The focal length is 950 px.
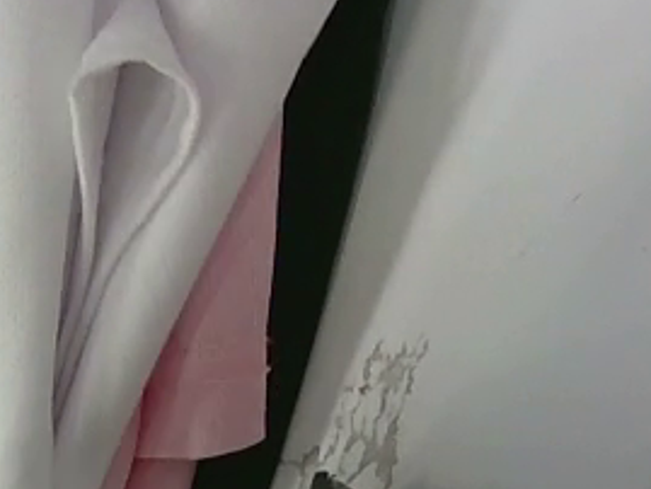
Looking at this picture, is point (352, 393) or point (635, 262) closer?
point (635, 262)

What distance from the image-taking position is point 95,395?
159 mm

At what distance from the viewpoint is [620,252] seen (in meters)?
0.140

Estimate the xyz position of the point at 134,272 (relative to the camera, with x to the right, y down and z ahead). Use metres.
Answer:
(-0.032, 0.005, 0.159)

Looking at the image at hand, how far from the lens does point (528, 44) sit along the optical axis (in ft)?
0.543

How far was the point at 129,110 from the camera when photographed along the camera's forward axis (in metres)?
0.162

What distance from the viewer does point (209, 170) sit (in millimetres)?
160

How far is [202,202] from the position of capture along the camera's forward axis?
160mm

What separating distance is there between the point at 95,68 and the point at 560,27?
7.3 centimetres

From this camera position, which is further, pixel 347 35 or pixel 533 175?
pixel 347 35

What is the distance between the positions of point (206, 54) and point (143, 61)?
1.3 cm

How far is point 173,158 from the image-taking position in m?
0.158

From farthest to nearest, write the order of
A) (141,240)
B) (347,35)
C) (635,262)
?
(347,35)
(141,240)
(635,262)

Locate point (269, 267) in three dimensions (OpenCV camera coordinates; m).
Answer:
(-0.011, 0.004, 0.175)

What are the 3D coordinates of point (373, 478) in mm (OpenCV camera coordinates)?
(8, 39, 158)

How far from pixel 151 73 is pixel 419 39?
0.052 m

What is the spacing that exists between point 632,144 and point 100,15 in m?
0.085

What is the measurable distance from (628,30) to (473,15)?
32mm

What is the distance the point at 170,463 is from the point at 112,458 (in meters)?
0.013

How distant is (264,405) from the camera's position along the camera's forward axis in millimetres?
170

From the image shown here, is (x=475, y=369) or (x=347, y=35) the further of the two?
(x=347, y=35)

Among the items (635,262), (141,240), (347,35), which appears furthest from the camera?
(347,35)

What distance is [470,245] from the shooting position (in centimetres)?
16.0
